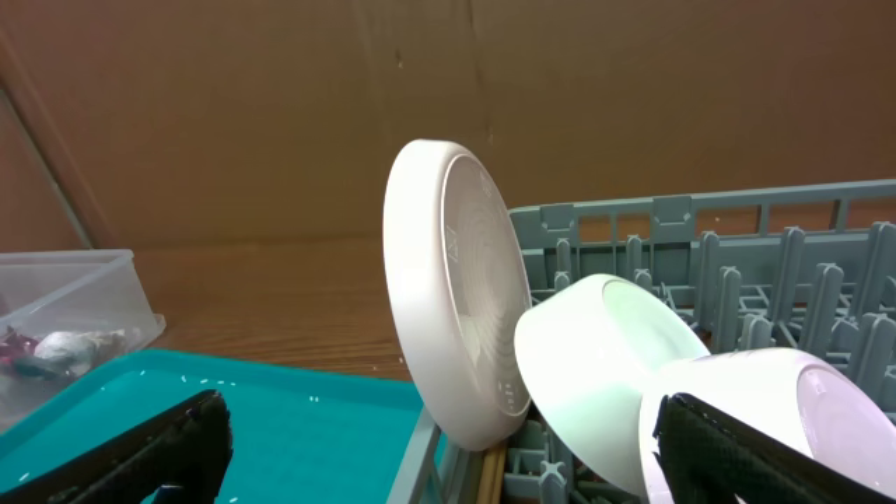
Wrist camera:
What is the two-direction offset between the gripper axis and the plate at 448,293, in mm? You'd move 1 millimeter right and 27 millimeters down.
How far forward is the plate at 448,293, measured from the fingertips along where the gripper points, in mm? The plate at 448,293 is 99 millimeters ahead.
